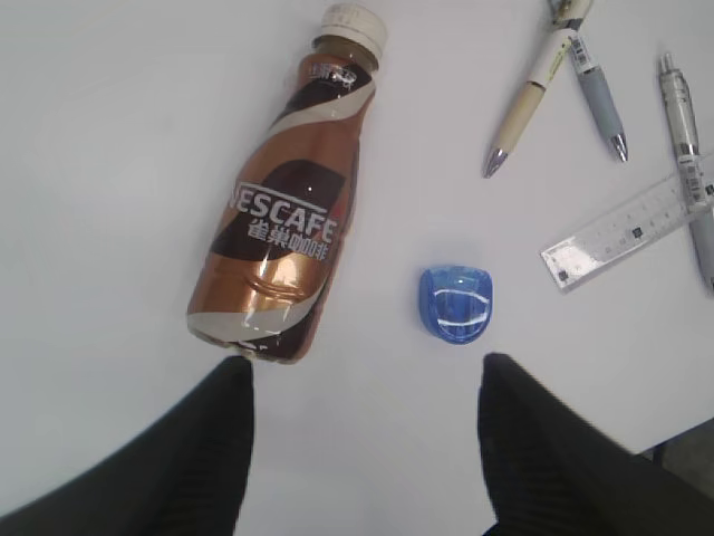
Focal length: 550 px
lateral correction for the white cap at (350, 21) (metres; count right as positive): -0.006
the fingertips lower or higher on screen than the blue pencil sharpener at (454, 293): lower
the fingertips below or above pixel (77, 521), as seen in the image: above
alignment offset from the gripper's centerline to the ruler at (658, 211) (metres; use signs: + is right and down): (+0.172, +0.023)
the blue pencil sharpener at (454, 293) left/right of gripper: right
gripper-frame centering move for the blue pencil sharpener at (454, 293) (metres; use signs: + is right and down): (+0.047, +0.050)
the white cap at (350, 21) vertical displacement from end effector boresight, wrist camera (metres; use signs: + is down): -0.079
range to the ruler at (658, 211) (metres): 0.323
